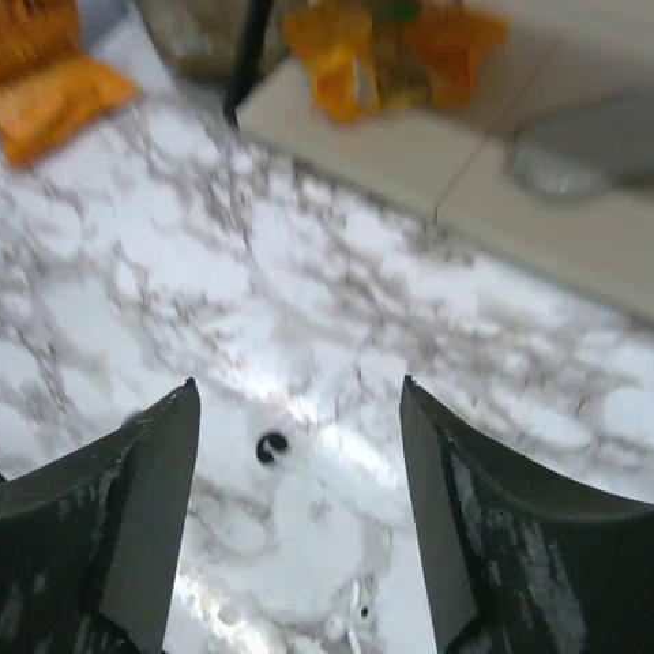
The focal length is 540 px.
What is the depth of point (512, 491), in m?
0.077
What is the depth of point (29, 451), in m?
0.444
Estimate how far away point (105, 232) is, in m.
0.529
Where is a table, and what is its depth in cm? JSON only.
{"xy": [86, 273], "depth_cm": 51.1}
